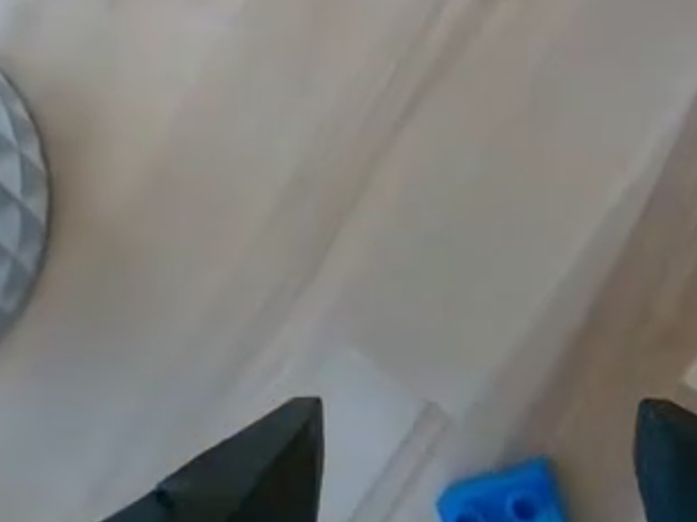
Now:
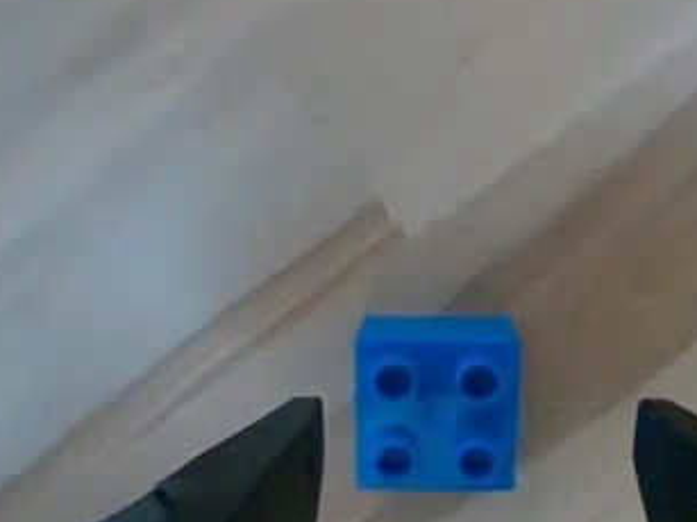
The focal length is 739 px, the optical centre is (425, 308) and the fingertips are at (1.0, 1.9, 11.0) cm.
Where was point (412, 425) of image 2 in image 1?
out of view
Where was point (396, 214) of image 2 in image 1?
[446, 406]
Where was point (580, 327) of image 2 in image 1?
[601, 449]
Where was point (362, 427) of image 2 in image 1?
out of view
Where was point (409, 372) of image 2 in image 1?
[475, 515]
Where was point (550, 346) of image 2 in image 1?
[584, 466]
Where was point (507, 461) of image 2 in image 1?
out of view
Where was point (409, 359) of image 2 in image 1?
[473, 506]
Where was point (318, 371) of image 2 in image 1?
out of view
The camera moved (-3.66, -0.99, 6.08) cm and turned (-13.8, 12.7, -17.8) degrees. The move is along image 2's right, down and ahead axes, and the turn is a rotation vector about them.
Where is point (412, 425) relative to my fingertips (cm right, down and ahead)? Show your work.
In image 1: out of view, so can't triangulate
Depth by eye ≈ 14.2 cm
Right of the camera = (x − centre x) × depth ÷ focal length = (412 − 425) × 14.2 ÷ 739 = -0.2 cm
Down from the camera = (y − centre y) × depth ÷ focal length = (425 − 308) × 14.2 ÷ 739 = 2.2 cm
From the fingertips = (right, down, depth) − fingertips = (-0.2, 2.2, 14.2) − (1.0, 1.9, 11.0) = (-1.2, 0.3, 3.2) cm
Between the fingers? no
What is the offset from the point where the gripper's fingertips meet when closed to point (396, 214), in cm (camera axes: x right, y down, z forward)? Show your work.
In image 1: (446, 406)
Lens distortion: small
Without the rotation = (446, 406) rotated by (13.8, -12.7, 17.8) degrees = (279, 205)
Disparity in x = 279 − 396 = -117 px
Pixels from centre = 279 − 425 = -146 px
Depth = (focal length × move right − pixels from centre × move ahead) ÷ disparity = (739 × (-3.66) − (-146) × 6.08) ÷ (-117) = (-2704.74 − (-887.68)) ÷ (-117) = -1817.06 ÷ (-117) = 15.5 cm
Right of the camera = (x − centre x) × depth ÷ focal length = (396 − 425) × 15.5 ÷ 739 = -0.6 cm
Down from the camera = (y − centre y) × depth ÷ focal length = (214 − 308) × 15.5 ÷ 739 = -2.0 cm
From the fingertips = (right, down, depth) − fingertips = (-0.6, -2.0, 15.5) − (1.0, 1.9, 11.0) = (-1.6, -3.9, 4.5) cm
Between the fingers? no
